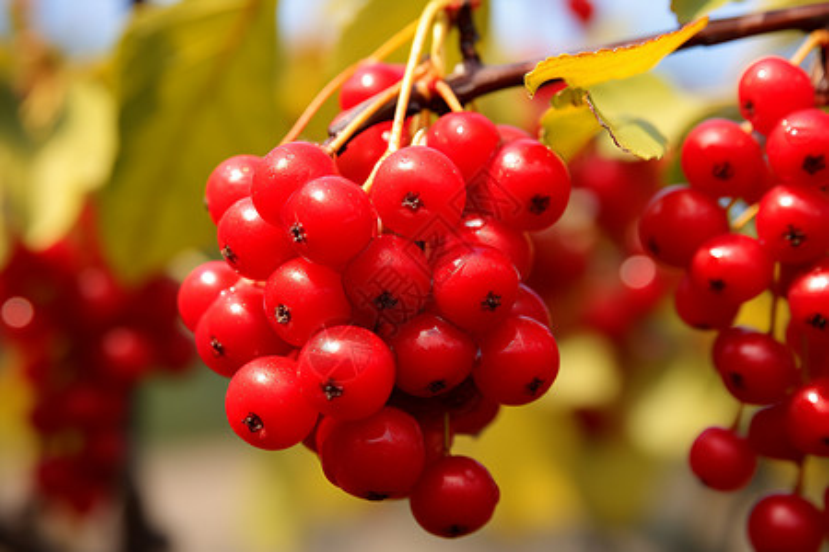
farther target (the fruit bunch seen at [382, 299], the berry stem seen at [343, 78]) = berry stem
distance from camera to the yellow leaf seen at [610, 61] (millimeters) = 138
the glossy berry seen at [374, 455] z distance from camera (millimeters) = 128
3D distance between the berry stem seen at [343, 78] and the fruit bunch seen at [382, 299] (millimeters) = 43
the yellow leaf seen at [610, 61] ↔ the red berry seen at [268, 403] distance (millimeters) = 48
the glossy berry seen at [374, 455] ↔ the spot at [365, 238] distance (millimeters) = 20
